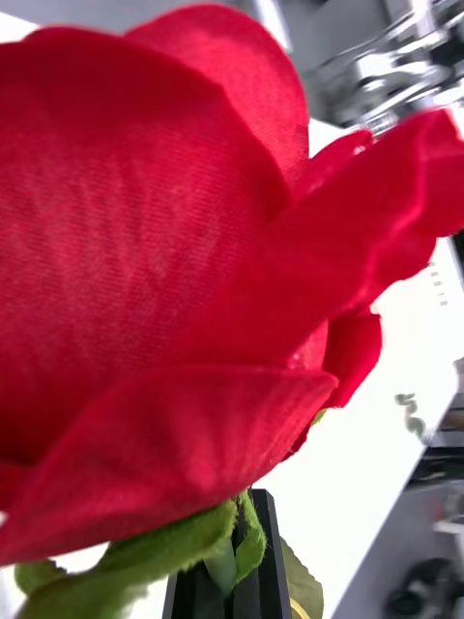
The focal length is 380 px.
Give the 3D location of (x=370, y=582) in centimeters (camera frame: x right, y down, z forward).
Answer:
(71.5, 139.0, 190.6)

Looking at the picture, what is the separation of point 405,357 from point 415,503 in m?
2.211

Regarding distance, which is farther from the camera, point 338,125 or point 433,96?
point 338,125

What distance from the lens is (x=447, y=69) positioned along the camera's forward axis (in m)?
1.883

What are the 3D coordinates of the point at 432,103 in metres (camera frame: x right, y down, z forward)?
(1.010, -1.033, 1.870)

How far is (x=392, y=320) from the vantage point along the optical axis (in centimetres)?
82.3

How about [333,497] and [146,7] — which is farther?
[146,7]

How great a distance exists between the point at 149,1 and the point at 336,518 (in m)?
2.173

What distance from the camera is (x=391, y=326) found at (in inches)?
31.98

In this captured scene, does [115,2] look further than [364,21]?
No

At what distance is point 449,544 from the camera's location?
2659mm

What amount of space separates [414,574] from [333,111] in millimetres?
2795

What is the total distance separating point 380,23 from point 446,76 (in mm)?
3624

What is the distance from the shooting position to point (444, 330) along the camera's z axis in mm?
917

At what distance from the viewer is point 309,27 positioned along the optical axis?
9.625ft

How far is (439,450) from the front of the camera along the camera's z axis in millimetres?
1167

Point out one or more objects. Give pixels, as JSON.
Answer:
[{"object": "red bloom", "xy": [173, 250]}]

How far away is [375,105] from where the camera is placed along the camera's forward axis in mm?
2118
